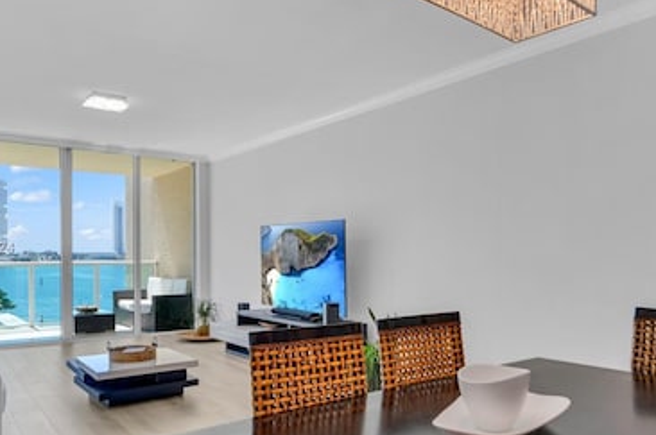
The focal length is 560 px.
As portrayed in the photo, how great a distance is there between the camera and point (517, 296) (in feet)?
12.0

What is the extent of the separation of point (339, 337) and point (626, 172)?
7.64 ft

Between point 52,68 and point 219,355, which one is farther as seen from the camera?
point 219,355

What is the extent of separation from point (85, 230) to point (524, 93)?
5.66 metres

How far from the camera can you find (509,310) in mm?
3684

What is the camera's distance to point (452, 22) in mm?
3361

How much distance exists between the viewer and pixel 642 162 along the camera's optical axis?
305 centimetres

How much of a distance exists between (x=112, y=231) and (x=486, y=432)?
23.0ft

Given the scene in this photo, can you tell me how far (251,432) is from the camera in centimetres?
125

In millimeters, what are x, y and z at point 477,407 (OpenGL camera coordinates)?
(321, -407, -1163)

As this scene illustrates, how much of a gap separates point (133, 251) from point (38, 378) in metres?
2.65

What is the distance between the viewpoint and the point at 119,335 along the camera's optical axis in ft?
24.3

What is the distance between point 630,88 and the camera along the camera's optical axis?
3137 mm

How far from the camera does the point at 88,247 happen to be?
285 inches

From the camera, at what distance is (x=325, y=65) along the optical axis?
4.19m

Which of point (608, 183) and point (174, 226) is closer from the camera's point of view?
point (608, 183)

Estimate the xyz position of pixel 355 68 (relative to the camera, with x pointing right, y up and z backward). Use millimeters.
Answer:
(218, 1103, -4260)

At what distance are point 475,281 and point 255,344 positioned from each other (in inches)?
110

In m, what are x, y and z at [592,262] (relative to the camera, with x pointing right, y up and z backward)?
(1.57, -0.27, -3.23)

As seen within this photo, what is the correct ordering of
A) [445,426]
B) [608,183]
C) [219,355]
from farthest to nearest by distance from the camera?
[219,355]
[608,183]
[445,426]

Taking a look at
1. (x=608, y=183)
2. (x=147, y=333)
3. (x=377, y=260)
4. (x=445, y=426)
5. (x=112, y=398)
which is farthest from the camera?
(x=147, y=333)

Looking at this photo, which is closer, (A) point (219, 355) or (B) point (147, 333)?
(A) point (219, 355)

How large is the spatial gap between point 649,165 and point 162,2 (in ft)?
9.25
